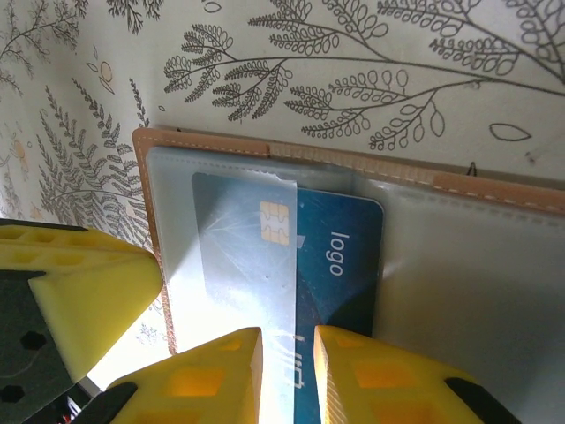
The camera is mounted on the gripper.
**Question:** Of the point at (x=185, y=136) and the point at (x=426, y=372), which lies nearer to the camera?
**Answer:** point at (x=426, y=372)

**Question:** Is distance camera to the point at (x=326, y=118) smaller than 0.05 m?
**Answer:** No

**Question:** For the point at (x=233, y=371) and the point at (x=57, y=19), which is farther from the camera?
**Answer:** point at (x=57, y=19)

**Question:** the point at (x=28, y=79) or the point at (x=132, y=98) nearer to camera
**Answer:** point at (x=132, y=98)

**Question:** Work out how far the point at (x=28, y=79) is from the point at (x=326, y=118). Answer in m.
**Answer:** 0.171

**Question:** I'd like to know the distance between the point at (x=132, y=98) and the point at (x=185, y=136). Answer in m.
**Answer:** 0.032

